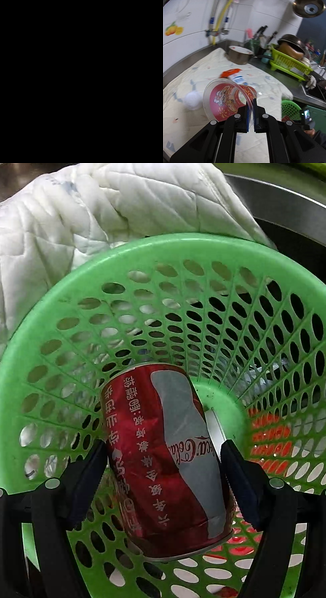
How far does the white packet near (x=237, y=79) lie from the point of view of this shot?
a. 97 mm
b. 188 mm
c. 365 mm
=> c
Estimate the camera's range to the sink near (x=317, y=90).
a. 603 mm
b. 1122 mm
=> a
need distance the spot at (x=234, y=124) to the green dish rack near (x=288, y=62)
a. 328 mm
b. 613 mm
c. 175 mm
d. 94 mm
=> b
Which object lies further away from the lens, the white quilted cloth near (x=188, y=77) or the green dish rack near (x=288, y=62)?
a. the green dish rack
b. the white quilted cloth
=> a
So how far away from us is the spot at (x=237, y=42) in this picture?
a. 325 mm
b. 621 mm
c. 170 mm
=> b
